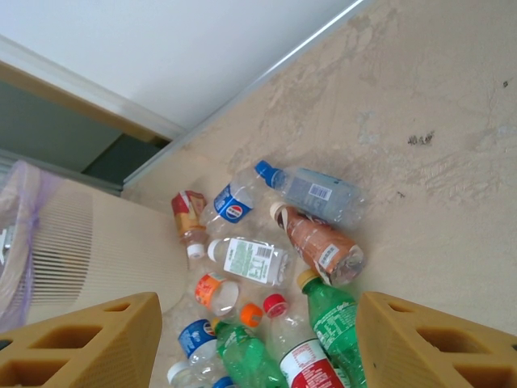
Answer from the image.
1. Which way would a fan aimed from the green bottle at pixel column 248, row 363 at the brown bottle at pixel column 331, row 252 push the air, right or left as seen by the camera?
right
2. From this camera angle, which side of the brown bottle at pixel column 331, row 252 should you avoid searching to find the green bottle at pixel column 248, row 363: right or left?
right
